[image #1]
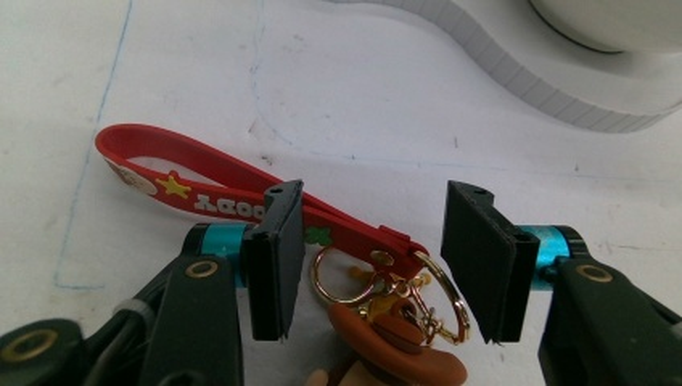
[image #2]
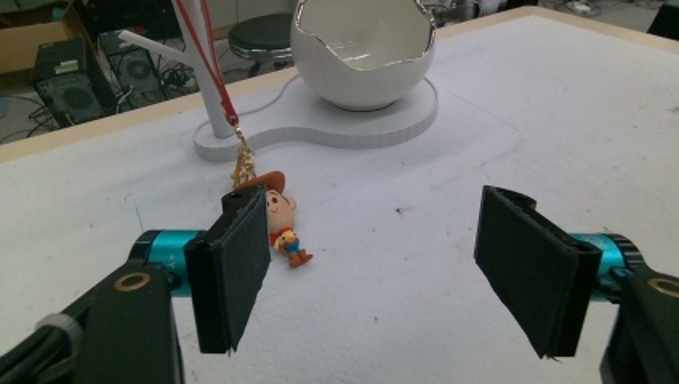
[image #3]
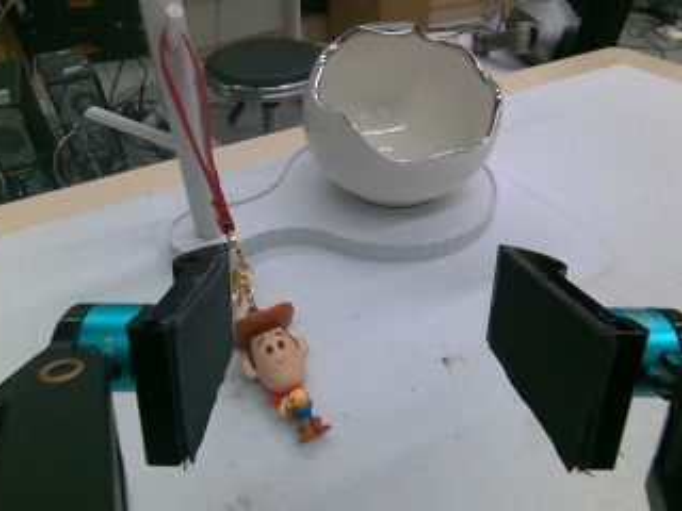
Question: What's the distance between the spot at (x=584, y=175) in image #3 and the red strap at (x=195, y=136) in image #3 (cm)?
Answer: The spot at (x=584, y=175) in image #3 and the red strap at (x=195, y=136) in image #3 sit about 32.4 cm from each other.

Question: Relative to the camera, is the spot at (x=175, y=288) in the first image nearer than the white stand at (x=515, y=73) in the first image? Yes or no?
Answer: yes

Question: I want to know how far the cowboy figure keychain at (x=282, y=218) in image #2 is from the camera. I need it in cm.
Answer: The camera sees the cowboy figure keychain at (x=282, y=218) in image #2 at a depth of 23.6 cm.

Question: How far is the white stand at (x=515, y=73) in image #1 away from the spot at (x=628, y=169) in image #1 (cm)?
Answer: Straight-line distance, the white stand at (x=515, y=73) in image #1 to the spot at (x=628, y=169) in image #1: 7.7 cm.

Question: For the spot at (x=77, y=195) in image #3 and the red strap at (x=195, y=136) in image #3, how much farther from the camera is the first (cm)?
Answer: With the red strap at (x=195, y=136) in image #3 set to zero depth, the spot at (x=77, y=195) in image #3 sits at 15.3 cm.

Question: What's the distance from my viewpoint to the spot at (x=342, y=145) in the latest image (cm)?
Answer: Looking through the camera, the spot at (x=342, y=145) in the latest image is about 29.3 cm away.

